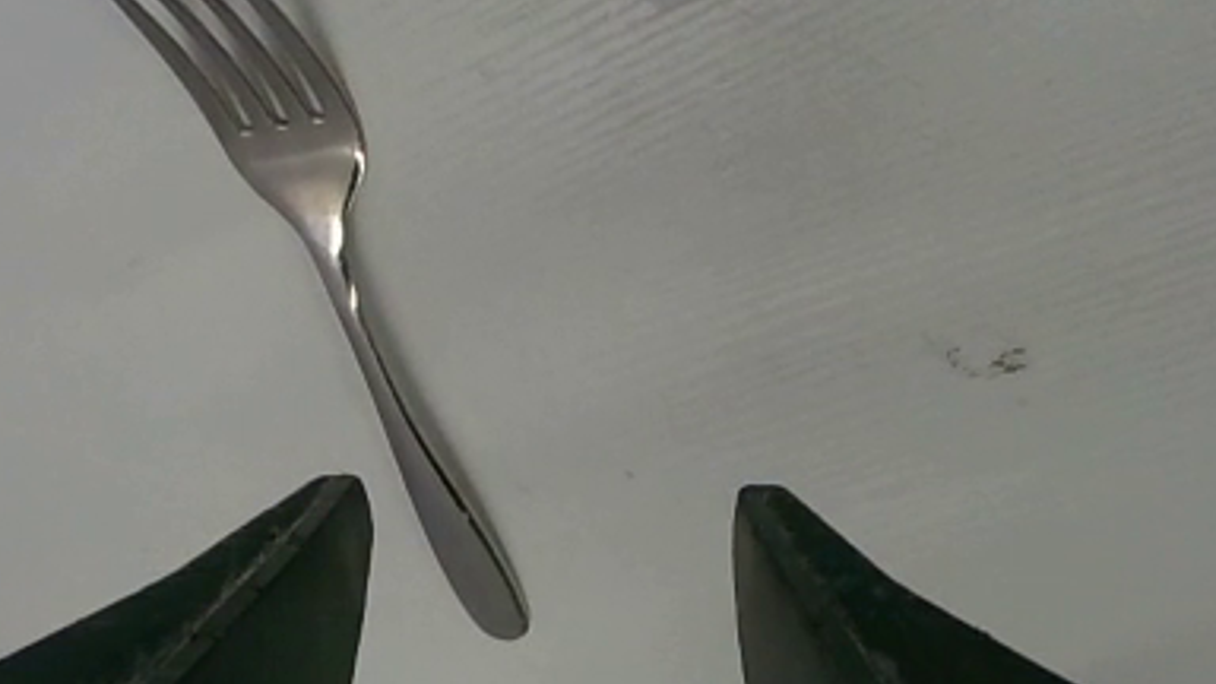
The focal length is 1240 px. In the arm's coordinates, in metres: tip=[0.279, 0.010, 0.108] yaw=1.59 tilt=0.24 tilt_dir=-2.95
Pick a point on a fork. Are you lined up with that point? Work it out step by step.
Fork: pixel (353, 296)
Where the gripper would land: (589, 145)
Gap right in the picture: about -0.047 m
Gap up in the picture: about -0.035 m
Picture right, in the arm's axes = (cos(yaw), sin(yaw)) = (cos(1.59), sin(1.59)) = (-0.019, 1.000)
Picture up, in the arm's axes = (-sin(yaw), cos(yaw)) = (-1.000, -0.019)
Move = gap right * picture right + gap up * picture up = -0.047 * (-0.019, 1.000) + (-0.035) * (-1.000, -0.019) = (0.036, -0.046) m
Goal = tip + move = (0.279, 0.010) + (0.036, -0.046) = (0.315, -0.036) m
Distance to move = sqrt(0.036^2 + (-0.046)^2) = 0.058 m
Lined up (within 0.02 m)? 0.058 >= 0.02, so no
